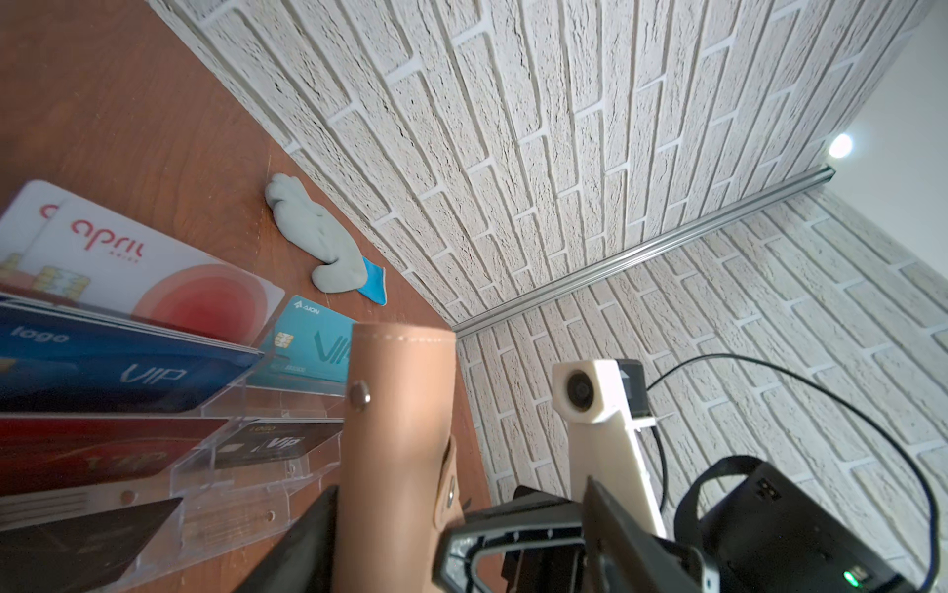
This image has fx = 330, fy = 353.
the black VIP credit card at (264, 441) forward distance from tips along the approach axis (cm) = 8.5
the black VIP credit card at (264, 441) L-R distance from jaws (cm; positive means right) = -11.9
